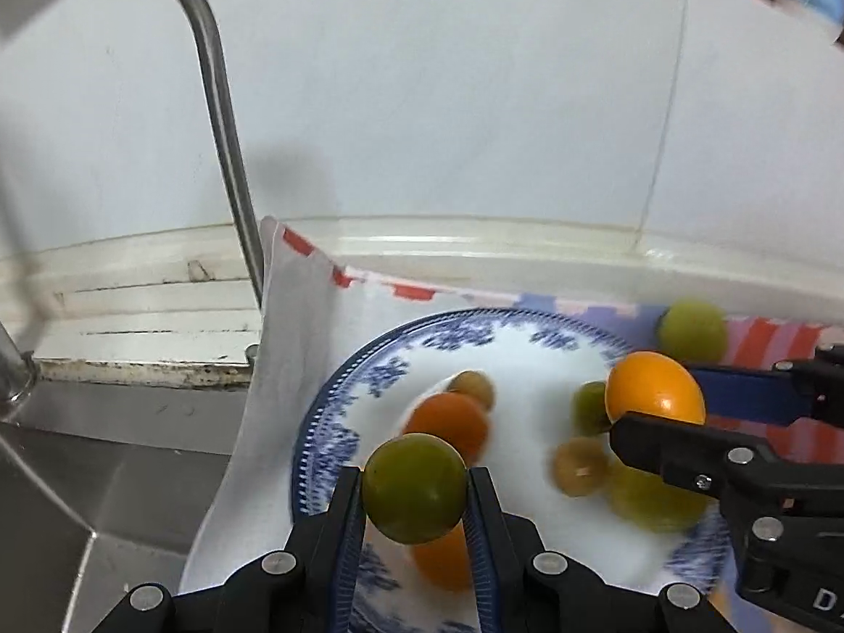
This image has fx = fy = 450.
6 centimetres of clearance, enough for the green fruit at (416, 478)? Yes or no? yes
What is the true 3D distance from the green fruit at (416, 478) to the blue-and-white plate at (536, 357)? Round it. Write numbers in words. seventeen centimetres
Quick one: the green fruit at (416, 478) or the blue-and-white plate, which is farther out from the camera? the blue-and-white plate
